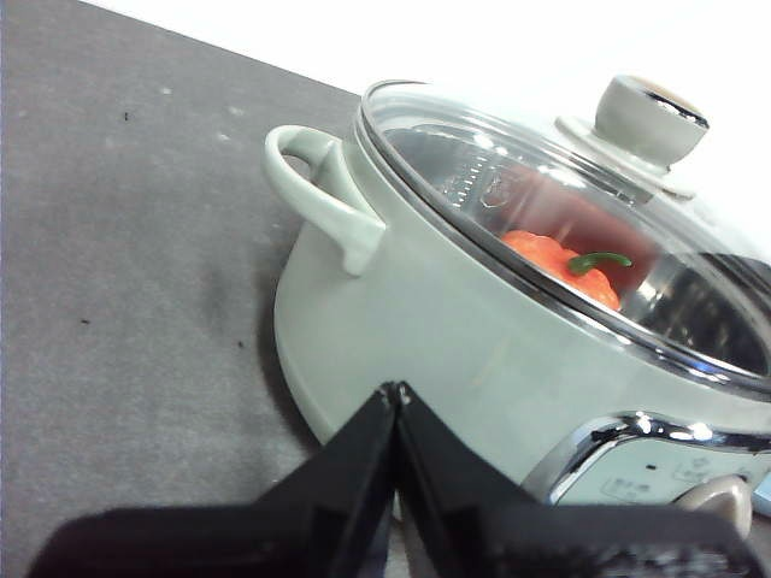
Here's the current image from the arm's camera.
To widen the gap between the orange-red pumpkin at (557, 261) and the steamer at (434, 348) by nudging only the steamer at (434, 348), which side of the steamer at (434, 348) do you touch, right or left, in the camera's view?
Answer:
right
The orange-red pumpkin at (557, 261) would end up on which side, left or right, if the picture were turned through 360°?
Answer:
right
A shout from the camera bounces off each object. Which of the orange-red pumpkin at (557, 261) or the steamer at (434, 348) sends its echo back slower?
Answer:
the orange-red pumpkin
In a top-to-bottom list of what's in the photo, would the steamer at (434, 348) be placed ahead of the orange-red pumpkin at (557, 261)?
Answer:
no
